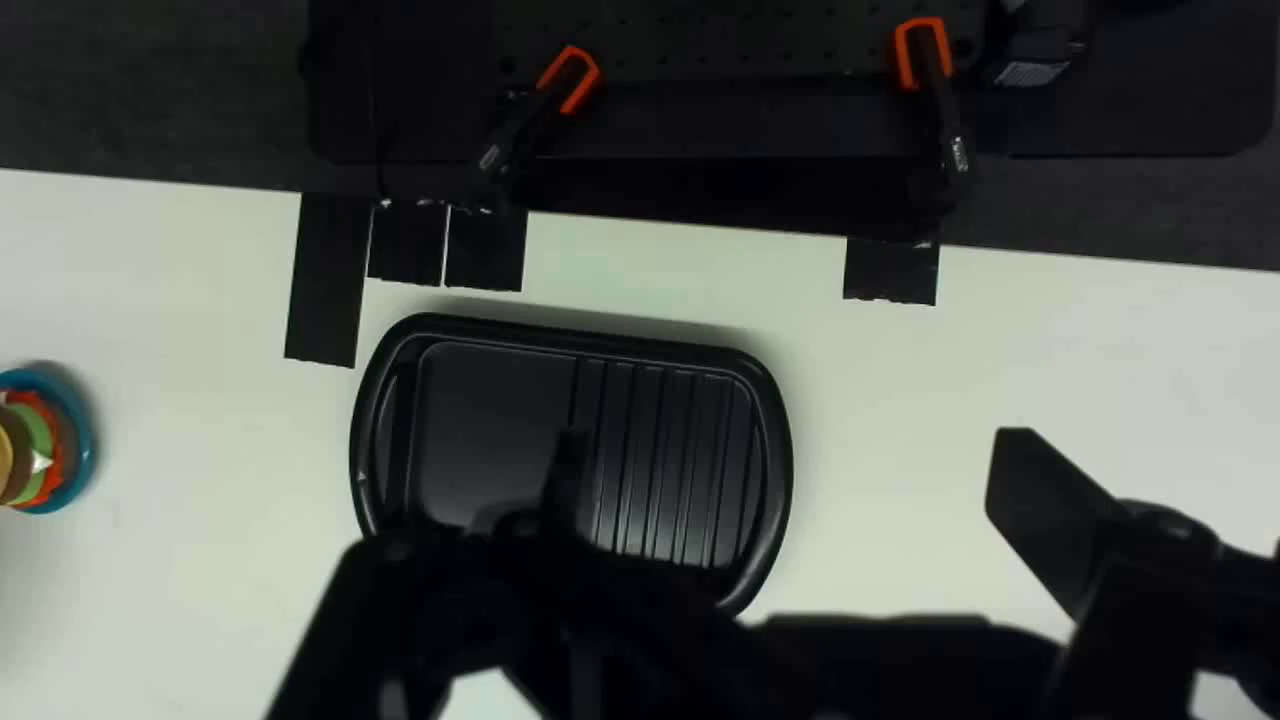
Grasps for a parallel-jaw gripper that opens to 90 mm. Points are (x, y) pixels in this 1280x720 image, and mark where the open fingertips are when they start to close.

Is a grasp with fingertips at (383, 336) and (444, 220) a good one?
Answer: No

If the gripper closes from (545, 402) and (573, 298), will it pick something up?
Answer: Yes

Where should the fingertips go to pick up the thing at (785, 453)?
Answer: [[575, 419], [593, 314]]

